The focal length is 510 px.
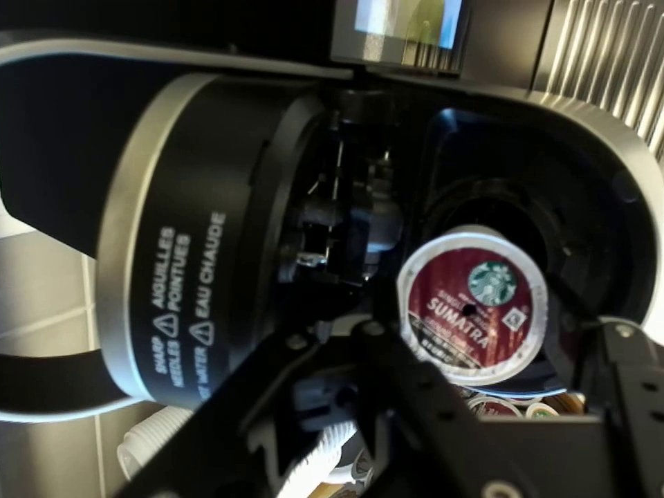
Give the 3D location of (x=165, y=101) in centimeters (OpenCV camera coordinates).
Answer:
(-4.4, -3.9, 13.9)

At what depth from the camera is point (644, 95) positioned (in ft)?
1.19

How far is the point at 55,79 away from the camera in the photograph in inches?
9.90

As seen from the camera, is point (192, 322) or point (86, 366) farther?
point (86, 366)

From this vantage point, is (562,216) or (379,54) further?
(379,54)

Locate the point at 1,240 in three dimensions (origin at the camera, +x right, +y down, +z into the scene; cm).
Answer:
(-28.7, -0.7, 46.6)

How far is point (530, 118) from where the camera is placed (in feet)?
0.57

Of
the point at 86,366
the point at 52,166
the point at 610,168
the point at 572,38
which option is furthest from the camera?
the point at 572,38

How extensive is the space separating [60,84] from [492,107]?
0.657ft

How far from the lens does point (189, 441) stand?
0.09m

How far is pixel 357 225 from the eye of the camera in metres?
0.19

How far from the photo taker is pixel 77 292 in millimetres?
548

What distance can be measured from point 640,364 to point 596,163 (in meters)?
0.09

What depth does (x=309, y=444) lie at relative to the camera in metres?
0.12

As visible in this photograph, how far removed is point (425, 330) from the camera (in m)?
0.16

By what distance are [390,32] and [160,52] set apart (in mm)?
95

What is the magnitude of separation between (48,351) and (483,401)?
43.6 cm

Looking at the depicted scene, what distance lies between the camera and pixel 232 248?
12.3cm

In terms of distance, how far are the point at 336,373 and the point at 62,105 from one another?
0.21m

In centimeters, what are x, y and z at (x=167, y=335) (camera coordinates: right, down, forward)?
(-4.0, 2.1, 12.8)

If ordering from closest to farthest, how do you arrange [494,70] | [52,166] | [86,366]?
[86,366]
[52,166]
[494,70]

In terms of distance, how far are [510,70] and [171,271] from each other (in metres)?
0.31

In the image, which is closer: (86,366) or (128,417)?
(86,366)
